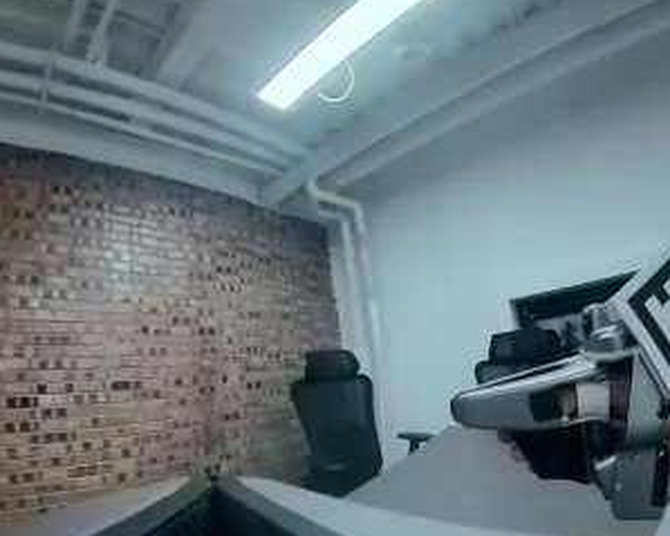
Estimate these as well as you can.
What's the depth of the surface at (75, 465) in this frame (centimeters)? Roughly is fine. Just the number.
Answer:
109
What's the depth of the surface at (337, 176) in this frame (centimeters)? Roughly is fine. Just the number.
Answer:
258
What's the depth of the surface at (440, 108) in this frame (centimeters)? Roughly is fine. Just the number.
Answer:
212
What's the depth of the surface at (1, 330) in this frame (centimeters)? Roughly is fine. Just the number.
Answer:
100
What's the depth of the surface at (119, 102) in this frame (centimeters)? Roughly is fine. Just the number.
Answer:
147
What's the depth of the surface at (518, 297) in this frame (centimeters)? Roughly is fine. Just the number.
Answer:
222
